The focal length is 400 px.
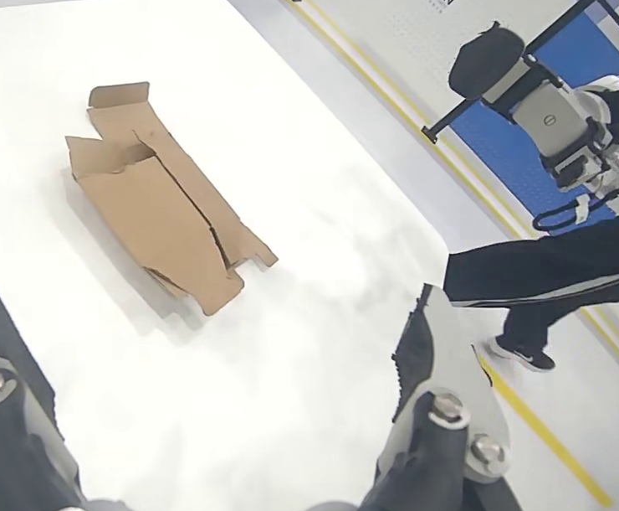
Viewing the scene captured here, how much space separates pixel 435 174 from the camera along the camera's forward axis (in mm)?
2794

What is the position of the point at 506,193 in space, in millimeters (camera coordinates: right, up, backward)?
(1346, 422, -3084)

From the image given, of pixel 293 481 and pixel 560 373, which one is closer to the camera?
pixel 293 481

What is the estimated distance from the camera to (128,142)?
0.36 meters

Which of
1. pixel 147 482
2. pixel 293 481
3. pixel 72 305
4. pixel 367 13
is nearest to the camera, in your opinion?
pixel 147 482

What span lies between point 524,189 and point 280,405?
3.12 metres

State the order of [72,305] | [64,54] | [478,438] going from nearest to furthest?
[478,438]
[72,305]
[64,54]

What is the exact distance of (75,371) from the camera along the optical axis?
0.762 ft

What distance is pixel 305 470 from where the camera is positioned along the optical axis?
321 millimetres

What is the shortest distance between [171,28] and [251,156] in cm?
21.3

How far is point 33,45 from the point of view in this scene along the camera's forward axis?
0.33 metres

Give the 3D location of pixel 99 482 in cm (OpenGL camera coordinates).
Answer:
(-12.2, -13.5, -21.1)

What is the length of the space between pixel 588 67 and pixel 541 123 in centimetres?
272.4

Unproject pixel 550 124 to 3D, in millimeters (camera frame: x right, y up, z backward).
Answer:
(203, 111, -382)

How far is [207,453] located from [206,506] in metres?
0.03

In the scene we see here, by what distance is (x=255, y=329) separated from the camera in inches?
14.13

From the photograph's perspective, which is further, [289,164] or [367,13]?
[367,13]

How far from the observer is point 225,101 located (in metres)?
0.51

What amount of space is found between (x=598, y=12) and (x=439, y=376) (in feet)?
10.31

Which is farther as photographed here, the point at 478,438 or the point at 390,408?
the point at 390,408

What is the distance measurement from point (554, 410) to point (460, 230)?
1048mm

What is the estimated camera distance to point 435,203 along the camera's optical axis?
257.1 cm

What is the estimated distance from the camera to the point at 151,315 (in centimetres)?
29.2
